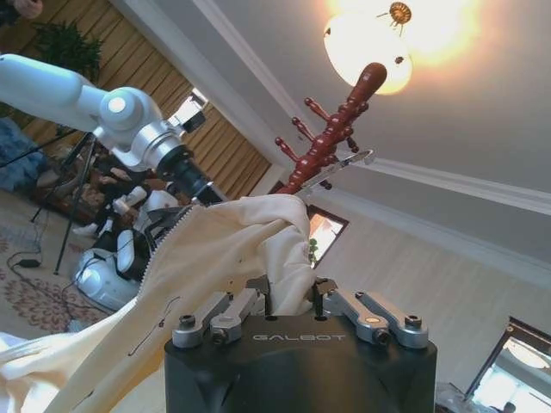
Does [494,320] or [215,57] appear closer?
[494,320]

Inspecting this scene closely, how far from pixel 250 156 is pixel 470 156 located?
12.362ft

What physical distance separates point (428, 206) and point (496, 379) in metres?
1.746

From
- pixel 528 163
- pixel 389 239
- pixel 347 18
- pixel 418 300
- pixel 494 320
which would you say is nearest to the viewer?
pixel 347 18

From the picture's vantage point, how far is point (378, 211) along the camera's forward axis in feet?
15.706

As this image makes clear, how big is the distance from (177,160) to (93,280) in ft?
7.574

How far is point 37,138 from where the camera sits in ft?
12.923

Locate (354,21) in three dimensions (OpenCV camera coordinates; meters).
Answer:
(0.429, -0.970, 1.726)

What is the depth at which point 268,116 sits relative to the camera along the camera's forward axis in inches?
183.04

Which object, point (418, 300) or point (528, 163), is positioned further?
point (418, 300)

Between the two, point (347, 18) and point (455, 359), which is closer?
point (347, 18)

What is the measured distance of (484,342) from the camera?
3124 millimetres

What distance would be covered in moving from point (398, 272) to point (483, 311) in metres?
1.000

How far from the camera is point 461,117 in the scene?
2405 mm

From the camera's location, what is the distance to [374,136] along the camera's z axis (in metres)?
3.450

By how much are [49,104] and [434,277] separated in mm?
4037

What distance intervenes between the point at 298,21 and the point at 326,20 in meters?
0.319

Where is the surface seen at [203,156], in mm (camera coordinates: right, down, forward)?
(-1089, -850, 5449)

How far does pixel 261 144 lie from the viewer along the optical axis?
5.322m

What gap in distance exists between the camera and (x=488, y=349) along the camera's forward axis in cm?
307.0

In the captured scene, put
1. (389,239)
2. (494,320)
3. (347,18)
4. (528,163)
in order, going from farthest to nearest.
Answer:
1. (389,239)
2. (494,320)
3. (528,163)
4. (347,18)

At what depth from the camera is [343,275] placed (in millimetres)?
4563

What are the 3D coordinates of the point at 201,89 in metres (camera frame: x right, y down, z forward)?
(-0.971, -1.682, 4.721)
